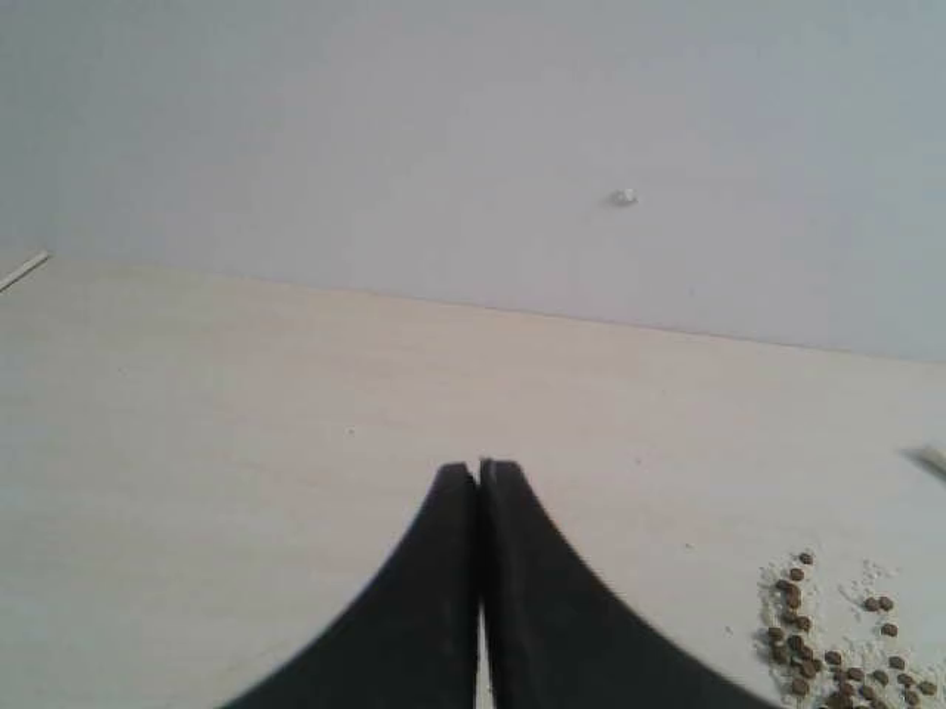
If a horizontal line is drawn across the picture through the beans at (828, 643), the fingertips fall above it.
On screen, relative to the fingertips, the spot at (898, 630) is lower.
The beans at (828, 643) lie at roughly 38.9 centimeters from the camera.
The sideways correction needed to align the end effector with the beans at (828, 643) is 18.8 centimeters to the right.
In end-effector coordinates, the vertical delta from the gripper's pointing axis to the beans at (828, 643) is 22.4 centimeters down.
